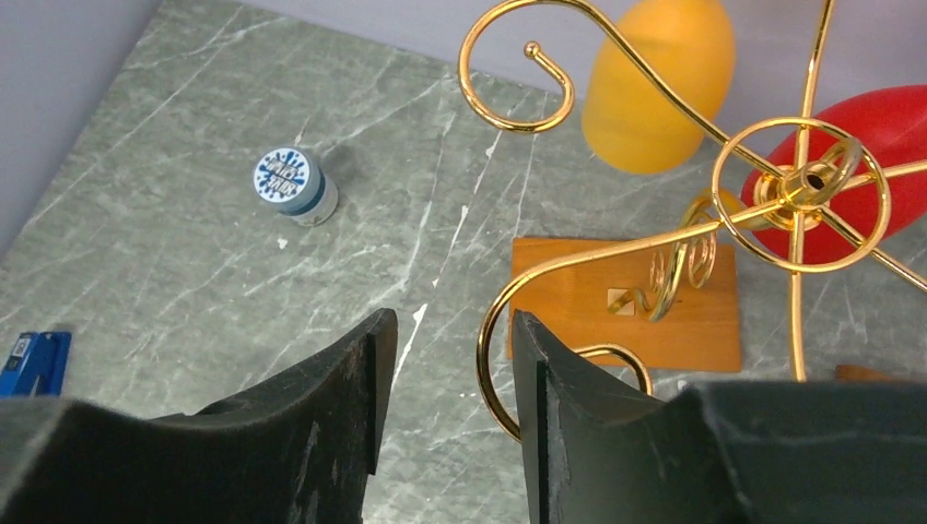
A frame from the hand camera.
**Question:** Is the small blue-lidded jar at (x=294, y=186) less wide than 4 centimetres?
a) Yes
b) No
**Answer:** b)

**Question:** The gold rack at (x=802, y=185) stays where it is. Does the small blue-lidded jar at (x=294, y=186) need to be moved left or right to reach it?
a) right
b) left
**Answer:** a)

**Question:** The small blue-lidded jar at (x=294, y=186) stays put; to reach it, must the gold rack at (x=802, y=185) move farther from the camera or closer to it?
a) closer
b) farther
**Answer:** b)

